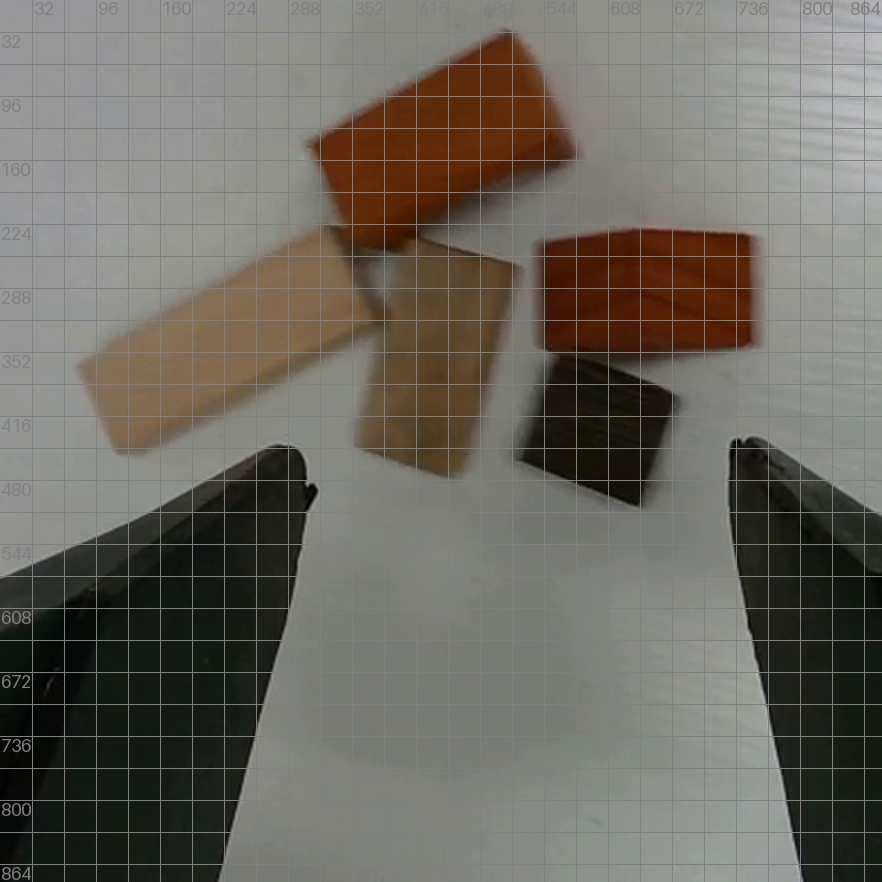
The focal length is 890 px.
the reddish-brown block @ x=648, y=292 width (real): 31 mm
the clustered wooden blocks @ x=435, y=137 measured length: 60 mm
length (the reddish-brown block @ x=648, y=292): 55 mm
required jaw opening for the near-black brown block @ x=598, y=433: 33 mm
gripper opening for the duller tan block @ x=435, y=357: 33 mm
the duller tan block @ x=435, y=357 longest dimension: 59 mm
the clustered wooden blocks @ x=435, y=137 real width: 31 mm
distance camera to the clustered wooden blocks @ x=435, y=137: 217 mm
